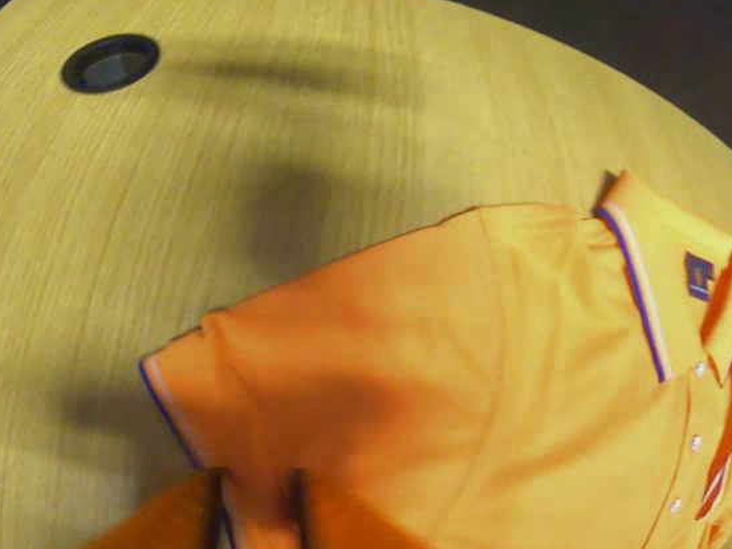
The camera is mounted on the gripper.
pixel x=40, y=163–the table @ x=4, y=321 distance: 3 inches.
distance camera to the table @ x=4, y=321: 5 inches.
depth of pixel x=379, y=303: 6 inches.
